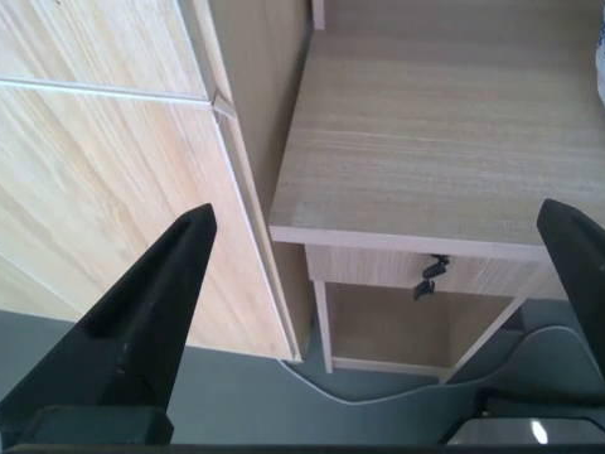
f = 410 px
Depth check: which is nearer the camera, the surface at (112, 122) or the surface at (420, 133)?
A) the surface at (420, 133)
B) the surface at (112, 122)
B) the surface at (112, 122)
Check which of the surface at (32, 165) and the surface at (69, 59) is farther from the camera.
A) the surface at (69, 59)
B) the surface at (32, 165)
B) the surface at (32, 165)
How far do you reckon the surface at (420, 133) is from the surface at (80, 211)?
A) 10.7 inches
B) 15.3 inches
B) 15.3 inches
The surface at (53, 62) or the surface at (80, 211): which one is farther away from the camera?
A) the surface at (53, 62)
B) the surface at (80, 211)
B) the surface at (80, 211)
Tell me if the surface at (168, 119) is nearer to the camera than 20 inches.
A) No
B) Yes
B) Yes
